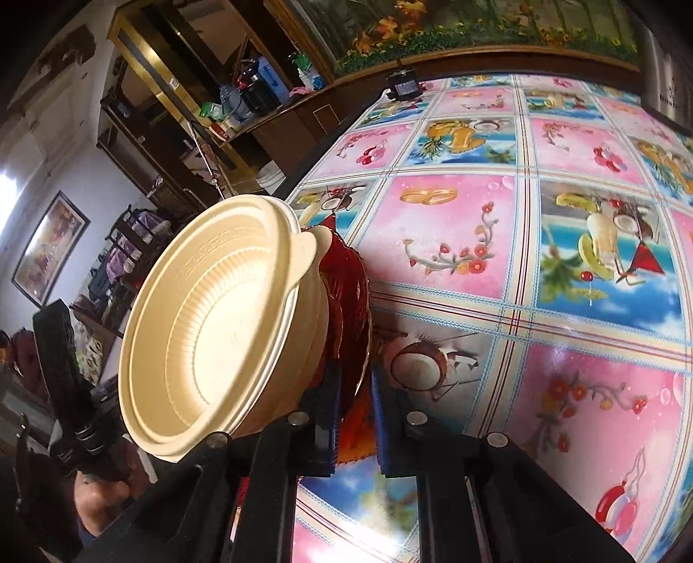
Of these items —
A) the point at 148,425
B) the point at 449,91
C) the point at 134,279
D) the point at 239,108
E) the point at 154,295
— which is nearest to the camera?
the point at 148,425

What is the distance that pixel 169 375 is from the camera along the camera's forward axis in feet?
0.472

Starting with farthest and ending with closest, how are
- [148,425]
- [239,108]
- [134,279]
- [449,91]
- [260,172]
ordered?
[134,279]
[260,172]
[239,108]
[449,91]
[148,425]

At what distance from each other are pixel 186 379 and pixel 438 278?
185 mm

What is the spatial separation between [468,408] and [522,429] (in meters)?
0.032

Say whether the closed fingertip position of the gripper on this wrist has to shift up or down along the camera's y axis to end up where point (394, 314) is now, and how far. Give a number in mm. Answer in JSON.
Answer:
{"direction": "up", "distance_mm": 26}

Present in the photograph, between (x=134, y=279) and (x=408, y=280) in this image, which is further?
(x=134, y=279)

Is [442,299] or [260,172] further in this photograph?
[260,172]

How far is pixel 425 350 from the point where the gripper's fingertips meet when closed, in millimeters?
46

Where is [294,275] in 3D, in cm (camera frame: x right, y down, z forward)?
(-2.2, -0.9, 9.9)

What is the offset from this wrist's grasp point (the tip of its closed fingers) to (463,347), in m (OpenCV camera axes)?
(0.061, -0.009, 0.010)

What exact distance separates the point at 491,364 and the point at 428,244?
100 mm

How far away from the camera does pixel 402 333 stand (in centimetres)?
16.2

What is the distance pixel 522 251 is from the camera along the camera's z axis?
0.494 feet

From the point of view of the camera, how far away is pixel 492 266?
0.156 meters

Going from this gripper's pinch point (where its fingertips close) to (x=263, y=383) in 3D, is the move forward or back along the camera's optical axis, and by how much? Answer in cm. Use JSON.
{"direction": "back", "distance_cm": 4.7}

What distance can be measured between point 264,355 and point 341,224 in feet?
0.618

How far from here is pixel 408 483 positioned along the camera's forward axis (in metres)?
0.111

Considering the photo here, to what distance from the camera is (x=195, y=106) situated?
4.293 feet

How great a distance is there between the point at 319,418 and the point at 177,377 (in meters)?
0.131

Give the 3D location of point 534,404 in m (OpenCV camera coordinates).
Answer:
(0.091, 0.053, 0.104)

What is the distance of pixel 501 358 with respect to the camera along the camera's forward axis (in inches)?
4.95

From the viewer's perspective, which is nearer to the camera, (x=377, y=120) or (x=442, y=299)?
(x=442, y=299)

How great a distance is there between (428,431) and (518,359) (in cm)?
8.4

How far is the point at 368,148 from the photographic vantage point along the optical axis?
12.71 inches

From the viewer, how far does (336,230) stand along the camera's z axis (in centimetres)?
24.9

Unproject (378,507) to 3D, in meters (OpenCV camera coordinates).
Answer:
(0.013, 0.110, 0.108)
